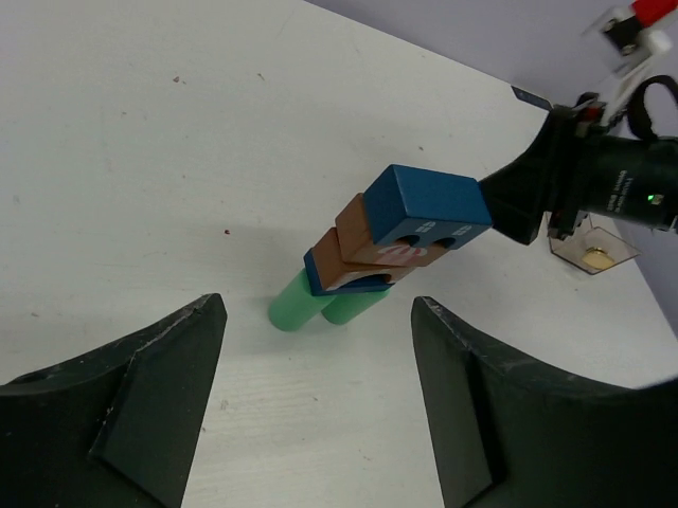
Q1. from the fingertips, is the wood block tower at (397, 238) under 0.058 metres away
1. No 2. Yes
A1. 1.

